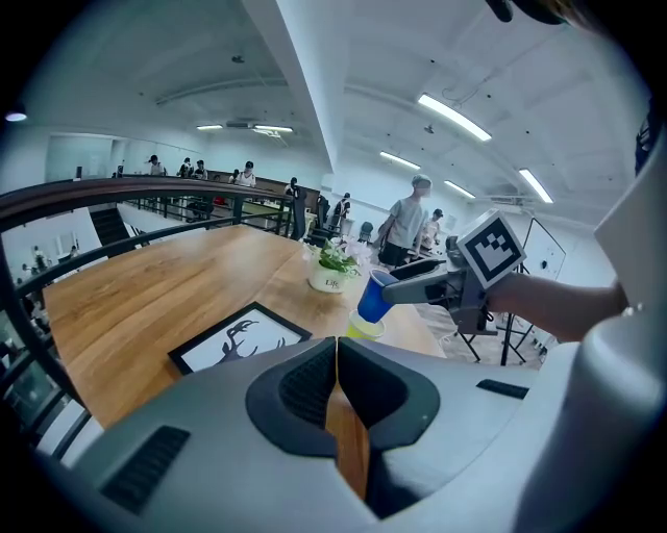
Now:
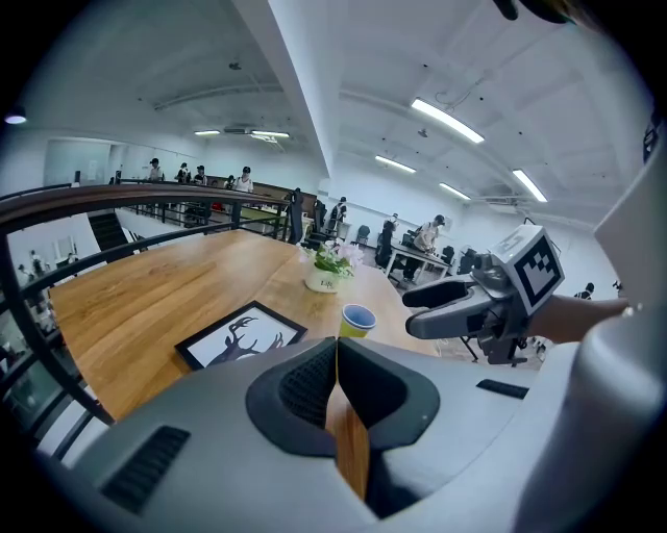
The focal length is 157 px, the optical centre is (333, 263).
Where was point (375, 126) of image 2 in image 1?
[380, 121]
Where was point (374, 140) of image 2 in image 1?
[379, 135]
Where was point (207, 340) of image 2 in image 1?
[203, 347]
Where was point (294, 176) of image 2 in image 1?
[297, 171]
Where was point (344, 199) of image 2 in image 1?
[348, 195]
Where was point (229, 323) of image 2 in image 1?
[227, 327]
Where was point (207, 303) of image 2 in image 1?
[205, 304]
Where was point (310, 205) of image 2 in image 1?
[313, 201]
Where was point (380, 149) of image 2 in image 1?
[385, 145]
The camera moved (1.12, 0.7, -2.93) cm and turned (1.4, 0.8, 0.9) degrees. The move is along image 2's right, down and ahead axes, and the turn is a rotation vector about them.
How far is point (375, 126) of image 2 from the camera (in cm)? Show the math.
Same point in image 1: (380, 121)
Lens distortion: too large to triangulate
Depth by eye ≈ 312.7 cm
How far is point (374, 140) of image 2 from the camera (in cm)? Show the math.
Same point in image 1: (379, 135)
Lens distortion: too large to triangulate
Depth by eye ≈ 375.6 cm
